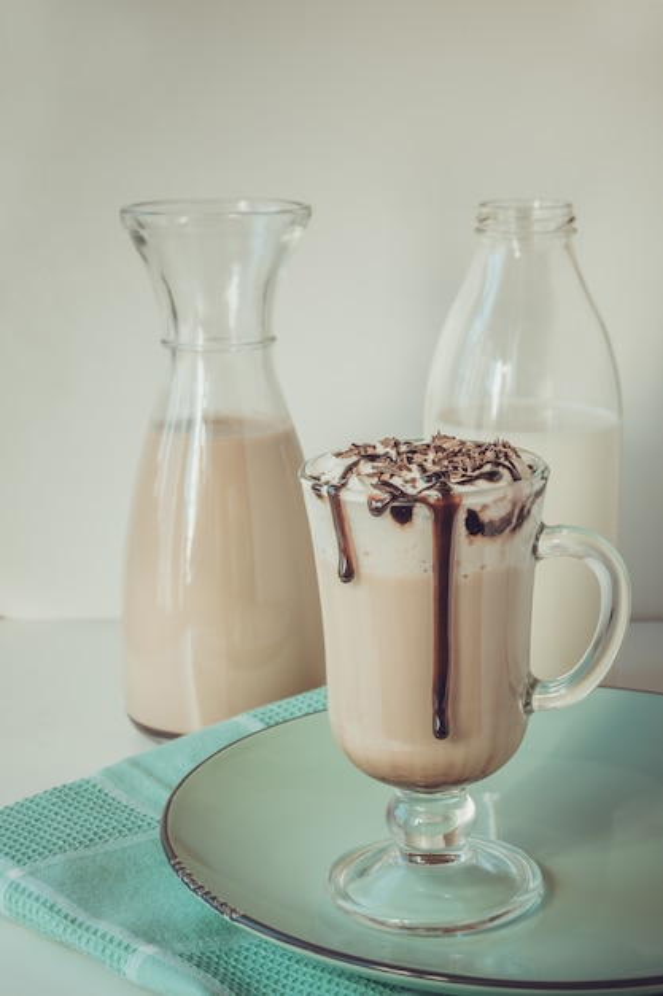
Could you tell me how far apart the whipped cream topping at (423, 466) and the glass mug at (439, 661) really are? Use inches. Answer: 2.4 in
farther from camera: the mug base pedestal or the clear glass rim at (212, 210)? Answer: the clear glass rim
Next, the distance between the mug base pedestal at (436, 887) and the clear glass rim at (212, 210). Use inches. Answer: 12.1 in
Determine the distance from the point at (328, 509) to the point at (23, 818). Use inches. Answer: 6.4 in
